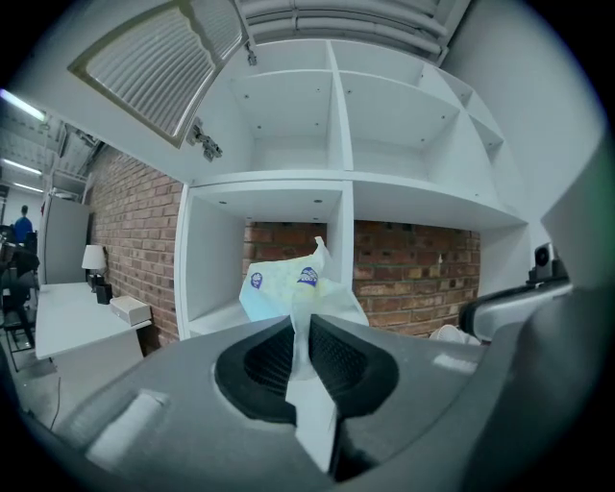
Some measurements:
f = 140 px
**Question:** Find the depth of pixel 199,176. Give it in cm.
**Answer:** About 23.0 centimetres

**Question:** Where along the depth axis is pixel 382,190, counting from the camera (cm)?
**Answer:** About 22.3 centimetres

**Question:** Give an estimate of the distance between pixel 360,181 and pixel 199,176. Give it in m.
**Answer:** About 0.291 metres

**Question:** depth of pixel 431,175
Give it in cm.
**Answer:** About 41.0 centimetres

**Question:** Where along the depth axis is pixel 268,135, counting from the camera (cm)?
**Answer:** About 45.3 centimetres

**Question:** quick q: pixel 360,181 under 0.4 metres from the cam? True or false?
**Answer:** True

